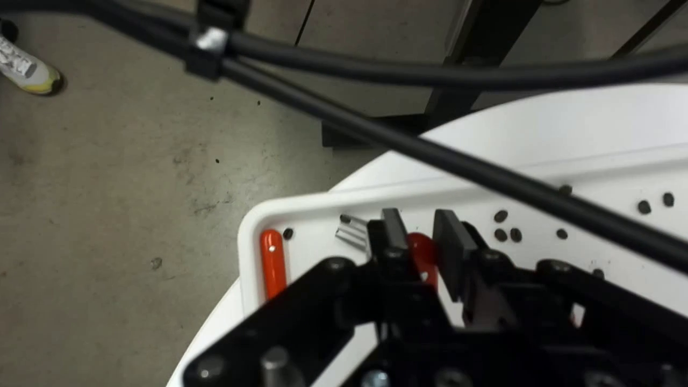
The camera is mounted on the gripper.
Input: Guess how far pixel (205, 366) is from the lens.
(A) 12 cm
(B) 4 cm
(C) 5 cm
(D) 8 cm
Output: D
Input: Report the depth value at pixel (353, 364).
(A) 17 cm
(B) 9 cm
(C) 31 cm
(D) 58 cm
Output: C
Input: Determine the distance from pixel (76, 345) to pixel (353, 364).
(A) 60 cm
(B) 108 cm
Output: B
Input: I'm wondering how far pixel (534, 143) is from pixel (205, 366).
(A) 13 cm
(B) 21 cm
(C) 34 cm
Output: C
